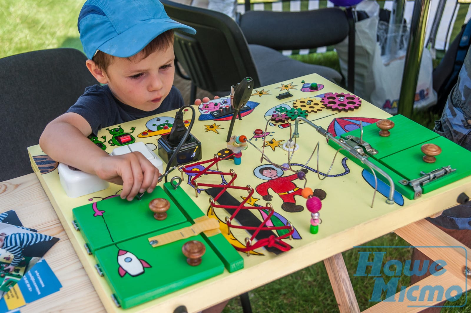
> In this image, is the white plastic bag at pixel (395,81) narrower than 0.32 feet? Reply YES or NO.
NO.
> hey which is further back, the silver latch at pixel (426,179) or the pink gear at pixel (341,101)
The pink gear.
